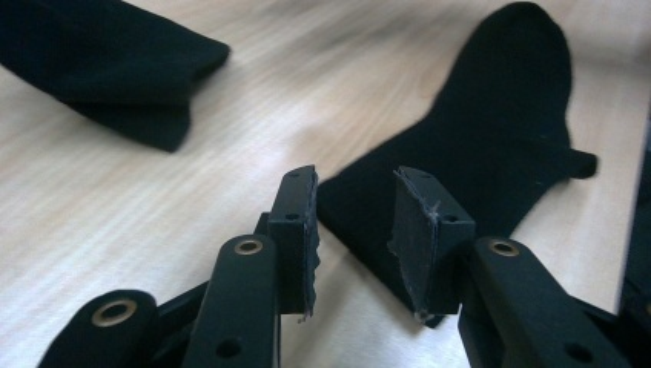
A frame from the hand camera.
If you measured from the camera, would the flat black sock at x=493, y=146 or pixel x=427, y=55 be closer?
The flat black sock at x=493, y=146 is closest.
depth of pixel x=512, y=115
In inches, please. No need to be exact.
Approximately 8 in.
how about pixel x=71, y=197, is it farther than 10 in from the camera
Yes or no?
No
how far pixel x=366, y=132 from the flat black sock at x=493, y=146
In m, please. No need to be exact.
Just about 0.07 m.
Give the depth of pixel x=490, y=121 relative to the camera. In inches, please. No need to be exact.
The camera is 8 in from pixel x=490, y=121.
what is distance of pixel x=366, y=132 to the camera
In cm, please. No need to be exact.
Close to 18 cm.
